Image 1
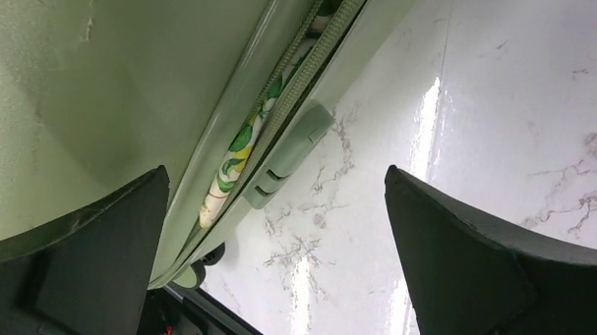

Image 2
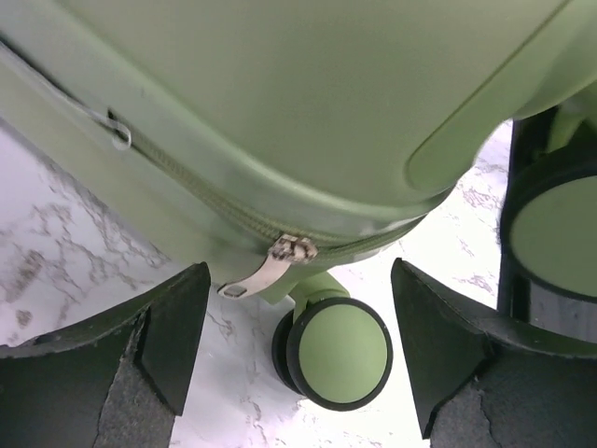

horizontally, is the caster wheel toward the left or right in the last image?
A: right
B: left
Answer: A
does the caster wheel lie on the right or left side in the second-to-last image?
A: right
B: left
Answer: B
